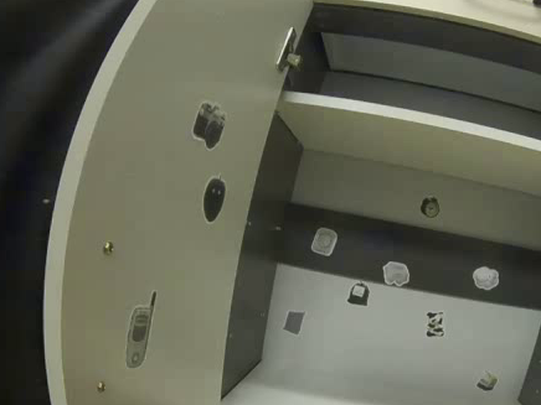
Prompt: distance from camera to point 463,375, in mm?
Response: From where the picture was taken, point 463,375 is about 541 mm away.

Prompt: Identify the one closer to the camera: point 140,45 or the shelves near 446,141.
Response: In this photo, of point 140,45 and the shelves near 446,141, the one closer to the camera is point 140,45.

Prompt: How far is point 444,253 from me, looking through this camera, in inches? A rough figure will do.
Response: From where the picture was taken, point 444,253 is about 23 in away.

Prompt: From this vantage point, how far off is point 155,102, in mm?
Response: The estimated depth of point 155,102 from the camera is 225 mm.

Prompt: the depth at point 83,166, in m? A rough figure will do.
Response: Seen from the camera, point 83,166 lies at a depth of 0.18 m.

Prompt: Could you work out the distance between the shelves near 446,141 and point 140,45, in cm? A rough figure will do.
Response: The direct distance between the shelves near 446,141 and point 140,45 works out to 38 cm.

